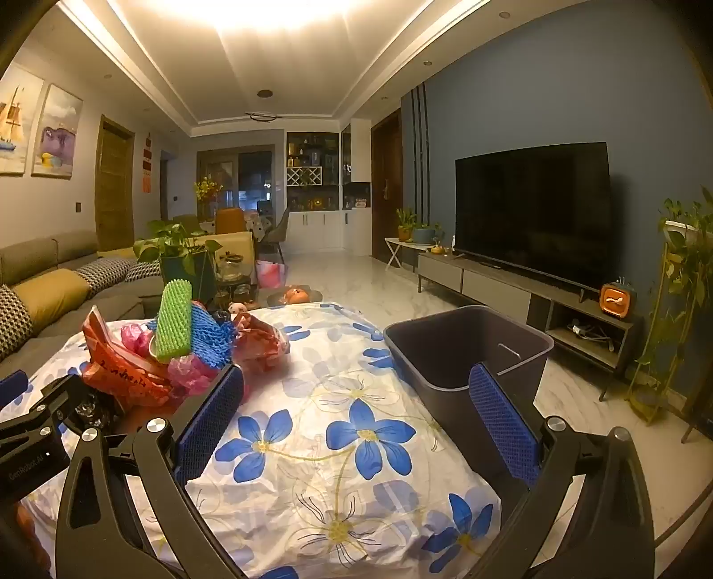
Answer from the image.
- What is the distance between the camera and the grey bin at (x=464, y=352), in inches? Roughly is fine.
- Roughly 21 inches.
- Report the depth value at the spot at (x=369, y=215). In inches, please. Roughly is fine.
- 184 inches or so.
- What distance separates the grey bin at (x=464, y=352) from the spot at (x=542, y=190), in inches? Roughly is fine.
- Straight line: 58 inches.
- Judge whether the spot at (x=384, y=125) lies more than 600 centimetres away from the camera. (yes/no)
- no
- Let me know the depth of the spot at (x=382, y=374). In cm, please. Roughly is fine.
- Roughly 38 centimetres.
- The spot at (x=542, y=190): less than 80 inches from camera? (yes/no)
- yes
